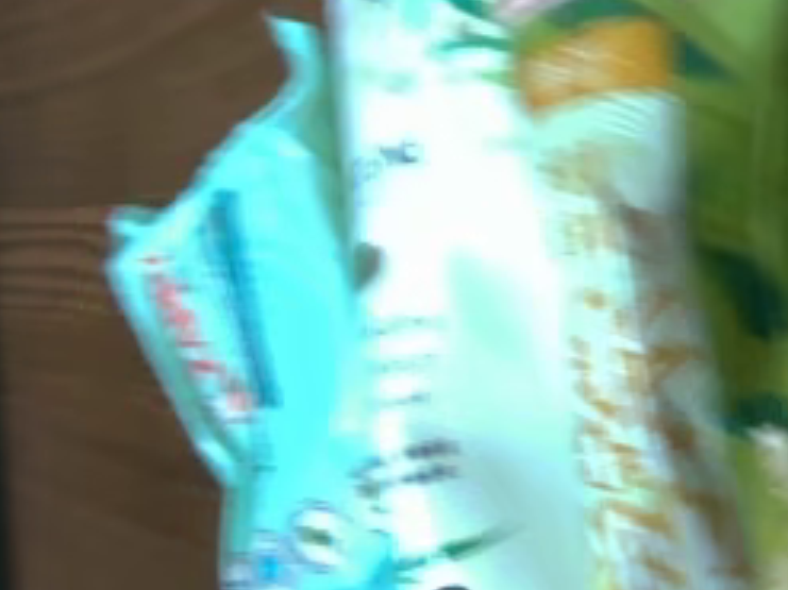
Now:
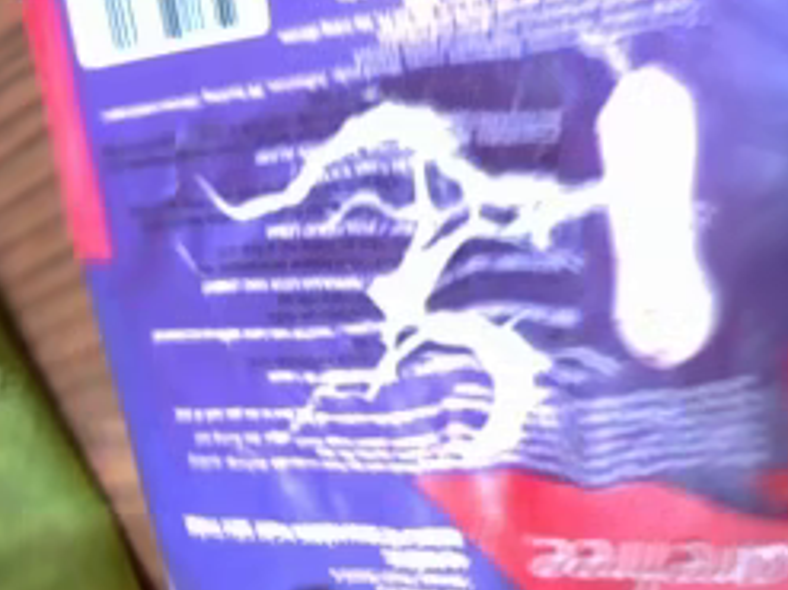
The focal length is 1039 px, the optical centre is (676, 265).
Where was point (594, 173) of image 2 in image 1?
out of view
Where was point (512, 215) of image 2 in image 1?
out of view
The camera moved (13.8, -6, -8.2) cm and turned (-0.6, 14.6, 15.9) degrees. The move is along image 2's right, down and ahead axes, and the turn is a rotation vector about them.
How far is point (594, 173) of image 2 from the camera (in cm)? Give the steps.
Match in image 1: out of view, so can't triangulate
Depth by eye ≈ 12.0 cm
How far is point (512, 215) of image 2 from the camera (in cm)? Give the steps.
Match in image 1: out of view, so can't triangulate
Depth by eye ≈ 12.5 cm
